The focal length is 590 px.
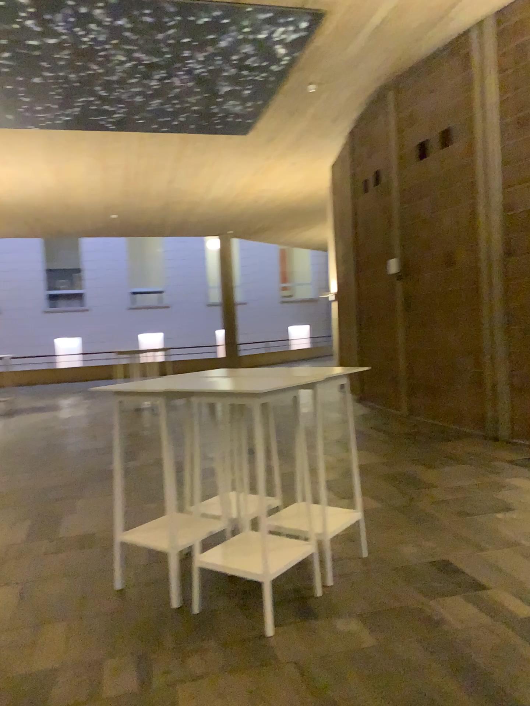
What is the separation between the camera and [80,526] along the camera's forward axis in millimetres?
4379

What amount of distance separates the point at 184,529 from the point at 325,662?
1161mm

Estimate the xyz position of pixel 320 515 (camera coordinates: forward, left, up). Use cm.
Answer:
(346, -33, -101)

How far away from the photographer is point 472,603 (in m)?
2.95

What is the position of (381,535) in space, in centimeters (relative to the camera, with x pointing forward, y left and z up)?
(400, -80, -130)

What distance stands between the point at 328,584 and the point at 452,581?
68cm

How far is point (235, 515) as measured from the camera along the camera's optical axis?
367cm

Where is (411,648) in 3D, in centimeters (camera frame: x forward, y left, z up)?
(259, -65, -134)

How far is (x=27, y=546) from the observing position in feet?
13.5

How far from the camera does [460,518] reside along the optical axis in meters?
4.18

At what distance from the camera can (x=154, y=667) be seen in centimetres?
256

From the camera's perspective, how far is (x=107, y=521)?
14.6 ft

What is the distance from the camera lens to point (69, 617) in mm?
3057

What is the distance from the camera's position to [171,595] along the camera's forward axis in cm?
318
